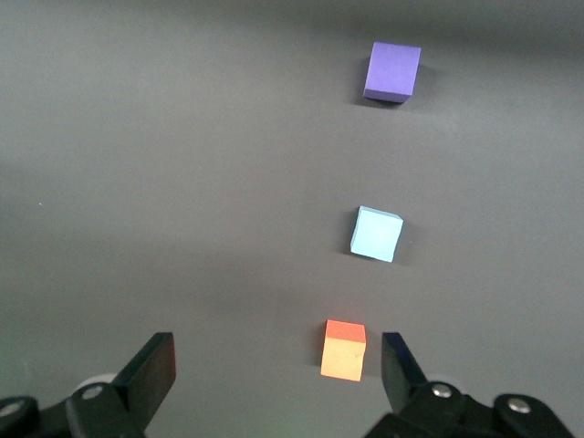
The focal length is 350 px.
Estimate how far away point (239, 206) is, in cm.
56.9
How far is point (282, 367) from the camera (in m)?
0.599
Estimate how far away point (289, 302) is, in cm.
58.1
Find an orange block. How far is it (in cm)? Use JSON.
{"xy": [344, 349], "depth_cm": 52.1}
